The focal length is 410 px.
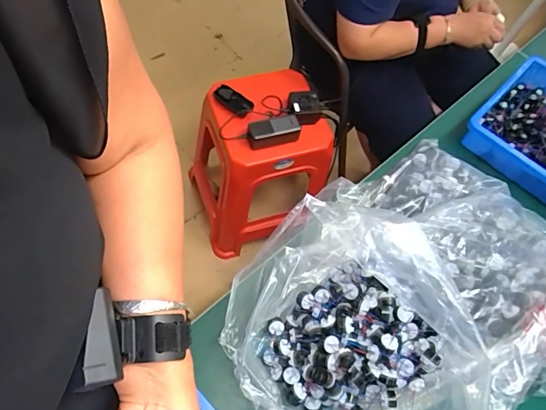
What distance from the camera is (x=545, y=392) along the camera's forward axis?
58.8 cm

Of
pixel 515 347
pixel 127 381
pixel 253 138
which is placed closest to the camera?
pixel 127 381

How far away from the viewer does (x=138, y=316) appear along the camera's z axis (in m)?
0.298

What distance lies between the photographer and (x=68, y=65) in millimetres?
207

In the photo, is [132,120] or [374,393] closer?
[132,120]

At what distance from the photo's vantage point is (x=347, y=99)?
122.1 cm

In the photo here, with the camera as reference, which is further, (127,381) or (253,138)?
(253,138)

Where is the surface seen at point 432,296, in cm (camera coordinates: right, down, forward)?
(17.9, 10.5, 47.2)

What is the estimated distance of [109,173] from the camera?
0.303 m

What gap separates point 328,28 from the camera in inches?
44.06

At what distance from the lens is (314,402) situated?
1.717 feet

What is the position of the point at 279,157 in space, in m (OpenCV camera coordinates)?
(0.014, -0.120, 1.073)

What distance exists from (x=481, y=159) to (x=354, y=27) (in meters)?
0.455

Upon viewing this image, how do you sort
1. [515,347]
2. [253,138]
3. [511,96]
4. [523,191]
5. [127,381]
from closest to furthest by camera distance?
[127,381] → [515,347] → [523,191] → [511,96] → [253,138]

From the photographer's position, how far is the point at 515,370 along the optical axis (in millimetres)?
516

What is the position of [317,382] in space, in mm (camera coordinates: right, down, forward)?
(55, 224, 502)

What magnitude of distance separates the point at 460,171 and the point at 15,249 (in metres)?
0.667

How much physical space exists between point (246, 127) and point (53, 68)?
0.907m

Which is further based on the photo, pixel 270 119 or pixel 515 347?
pixel 270 119

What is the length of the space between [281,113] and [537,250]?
69.0 centimetres

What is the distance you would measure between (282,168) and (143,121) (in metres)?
0.797

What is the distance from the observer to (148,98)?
315 mm

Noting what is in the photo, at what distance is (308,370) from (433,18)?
3.020 ft
